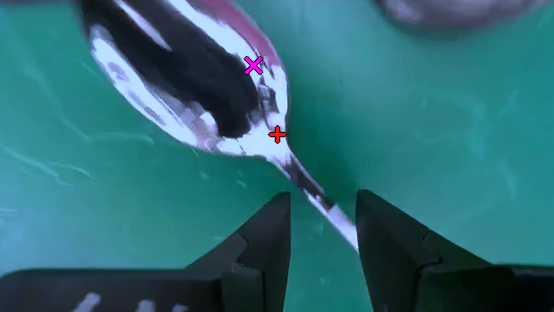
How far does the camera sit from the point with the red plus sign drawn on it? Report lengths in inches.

Seen from the camera, the point with the red plus sign drawn on it lies at a depth of 4.1 inches.

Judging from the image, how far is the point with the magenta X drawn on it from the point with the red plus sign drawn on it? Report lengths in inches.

The real-world distance between the point with the magenta X drawn on it and the point with the red plus sign drawn on it is approximately 0.9 inches.

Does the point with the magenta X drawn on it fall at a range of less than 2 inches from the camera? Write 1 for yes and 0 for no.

0

